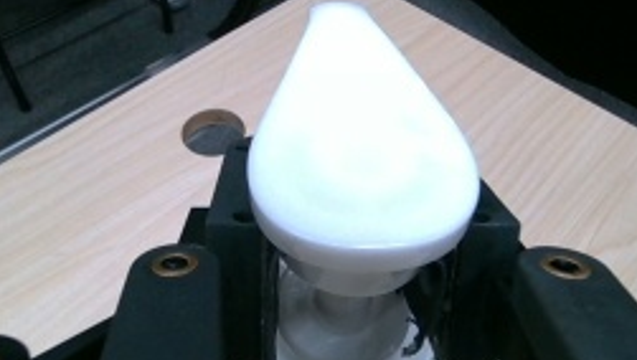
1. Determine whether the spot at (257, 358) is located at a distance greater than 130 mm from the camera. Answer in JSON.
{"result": false}
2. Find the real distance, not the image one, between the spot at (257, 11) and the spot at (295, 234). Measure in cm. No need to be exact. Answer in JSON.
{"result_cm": 157}
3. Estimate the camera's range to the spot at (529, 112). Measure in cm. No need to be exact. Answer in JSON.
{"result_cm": 46}
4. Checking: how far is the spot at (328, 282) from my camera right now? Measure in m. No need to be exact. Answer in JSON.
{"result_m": 0.08}
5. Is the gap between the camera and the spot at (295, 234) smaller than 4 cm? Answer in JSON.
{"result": false}
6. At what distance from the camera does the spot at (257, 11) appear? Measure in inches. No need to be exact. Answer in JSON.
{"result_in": 61}
